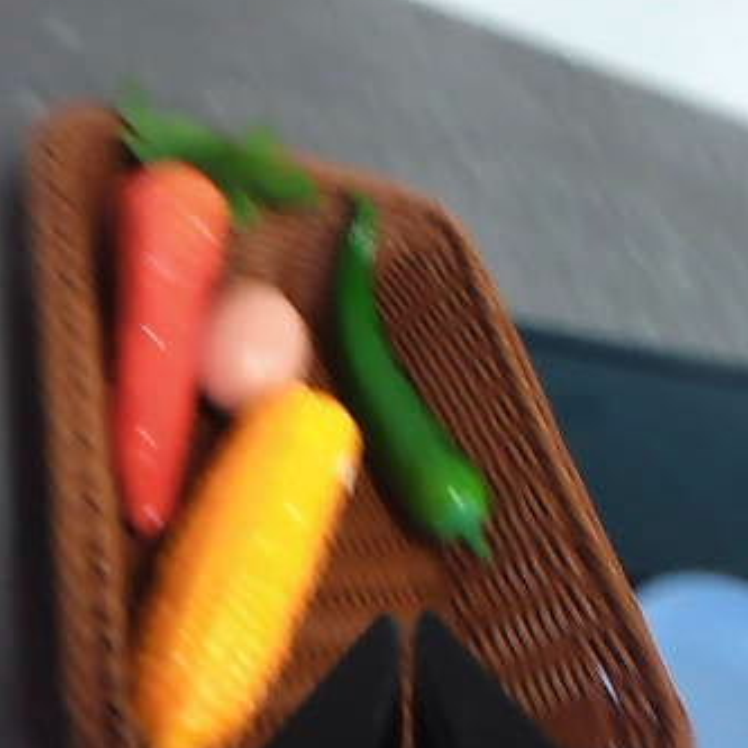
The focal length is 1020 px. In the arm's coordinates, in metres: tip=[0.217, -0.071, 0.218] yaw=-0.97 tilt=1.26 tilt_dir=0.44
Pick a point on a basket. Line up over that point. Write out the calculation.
Basket: at (549, 621)
Where the gripper would land: below the picture
Offset right in the picture ≈ 0.133 m
Offset up in the picture ≈ 0.153 m
Picture right, in the arm's axes = (cos(yaw), sin(yaw)) = (cos(-0.97), sin(-0.97)) = (0.565, -0.825)
Picture up, in the arm's axes = (-sin(yaw), cos(yaw)) = (0.825, 0.565)
Move = offset right · picture right + offset up · picture up = 0.133 · (0.565, -0.825) + 0.153 · (0.825, 0.565) = (0.201, -0.023) m
Target = tip + move = (0.217, -0.071) + (0.201, -0.023) = (0.418, -0.094) m
Distance to move = √(0.201² + (-0.023)²) = 0.202 m
Lined up already (within 0.02 m)? 0.202 ≥ 0.02, so no
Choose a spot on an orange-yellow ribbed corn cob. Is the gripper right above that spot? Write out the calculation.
Orange-yellow ribbed corn cob: at (245, 571)
Where the gripper would land: below the picture
Offset right in the picture ≈ 0.014 m
Offset up in the picture ≈ 0.121 m
Picture right, in the arm's axes = (cos(yaw), sin(yaw)) = (cos(-0.97), sin(-0.97)) = (0.565, -0.825)
Picture up, in the arm's axes = (-sin(yaw), cos(yaw)) = (0.825, 0.565)
Move = offset right · picture right + offset up · picture up = 0.014 · (0.565, -0.825) + 0.121 · (0.825, 0.565) = (0.108, 0.057) m
Target = tip + move = (0.217, -0.071) + (0.108, 0.057) = (0.325, -0.014) m
Distance to move = √(0.108² + 0.057²) = 0.122 m
Lined up (within 0.02 m)? 0.122 ≥ 0.02, so no
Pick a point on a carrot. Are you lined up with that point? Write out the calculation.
Carrot: at (160, 362)
Where the gripper would land: below the picture
Offset right in the picture ≈ -0.027 m
Offset up in the picture ≈ 0.200 m
Picture right, in the arm's axes = (cos(yaw), sin(yaw)) = (cos(-0.97), sin(-0.97)) = (0.565, -0.825)
Picture up, in the arm's axes = (-sin(yaw), cos(yaw)) = (0.825, 0.565)
Move = offset right · picture right + offset up · picture up = -0.027 · (0.565, -0.825) + 0.200 · (0.825, 0.565) = (0.150, 0.135) m
Target = tip + move = (0.217, -0.071) + (0.150, 0.135) = (0.367, 0.064) m
Distance to move = √(0.150² + 0.135²) = 0.202 m
Lined up (within 0.02 m)? 0.202 ≥ 0.02, so no
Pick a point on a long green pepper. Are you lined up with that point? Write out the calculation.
Long green pepper: at (405, 418)
Where the gripper would land: below the picture
Offset right in the picture ≈ 0.070 m
Offset up in the picture ≈ 0.225 m
Picture right, in the arm's axes = (cos(yaw), sin(yaw)) = (cos(-0.97), sin(-0.97)) = (0.565, -0.825)
Picture up, in the arm's axes = (-sin(yaw), cos(yaw)) = (0.825, 0.565)
Move = offset right · picture right + offset up · picture up = 0.070 · (0.565, -0.825) + 0.225 · (0.825, 0.565) = (0.225, 0.069) m
Target = tip + move = (0.217, -0.071) + (0.225, 0.069) = (0.442, -0.002) m
Distance to move = √(0.225² + 0.069²) = 0.235 m
Lined up (within 0.02 m)? 0.235 ≥ 0.02, so no
